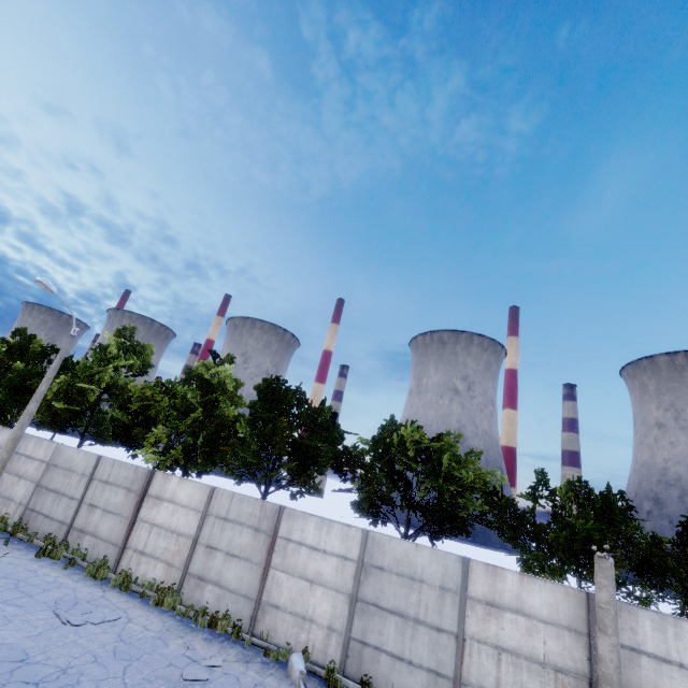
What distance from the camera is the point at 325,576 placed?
10.7 m

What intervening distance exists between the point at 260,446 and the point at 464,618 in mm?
10684

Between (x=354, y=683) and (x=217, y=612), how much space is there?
4.51m

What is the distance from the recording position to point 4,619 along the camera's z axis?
28.2 ft

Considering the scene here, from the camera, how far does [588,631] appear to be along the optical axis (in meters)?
8.58

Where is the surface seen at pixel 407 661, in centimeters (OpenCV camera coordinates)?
(173, 861, 933)

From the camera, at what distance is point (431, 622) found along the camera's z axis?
9523 mm

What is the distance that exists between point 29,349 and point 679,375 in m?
100

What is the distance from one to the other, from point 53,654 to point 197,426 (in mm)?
9675

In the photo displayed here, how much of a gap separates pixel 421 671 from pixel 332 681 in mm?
2404

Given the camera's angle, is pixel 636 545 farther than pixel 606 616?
Yes

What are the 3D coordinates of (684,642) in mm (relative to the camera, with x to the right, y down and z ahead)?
(7943, 6965, 8031)

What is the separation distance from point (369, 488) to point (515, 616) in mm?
7293

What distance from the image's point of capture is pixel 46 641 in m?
8.16

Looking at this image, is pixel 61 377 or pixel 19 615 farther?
pixel 61 377

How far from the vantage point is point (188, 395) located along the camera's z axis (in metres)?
18.1

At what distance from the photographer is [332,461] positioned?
59.1 ft

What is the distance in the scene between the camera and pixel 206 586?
1165 cm

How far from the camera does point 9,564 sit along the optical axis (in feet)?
38.0

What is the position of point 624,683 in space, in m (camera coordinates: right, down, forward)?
(6.54, 7.93, 8.04)

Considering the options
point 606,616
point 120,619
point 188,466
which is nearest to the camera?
point 606,616

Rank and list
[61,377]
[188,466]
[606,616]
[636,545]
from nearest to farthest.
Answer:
[606,616] < [636,545] < [188,466] < [61,377]

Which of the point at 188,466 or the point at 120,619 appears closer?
the point at 120,619
